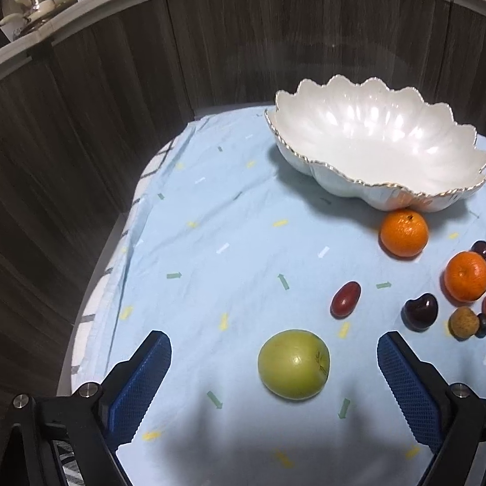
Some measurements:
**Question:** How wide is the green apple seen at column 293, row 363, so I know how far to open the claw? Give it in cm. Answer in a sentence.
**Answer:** Width-wise, the green apple seen at column 293, row 363 comes in at 4.7 cm.

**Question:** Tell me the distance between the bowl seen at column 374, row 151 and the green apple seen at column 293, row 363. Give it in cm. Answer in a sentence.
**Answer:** Measured point to point, the bowl seen at column 374, row 151 and the green apple seen at column 293, row 363 are 31.2 cm apart.

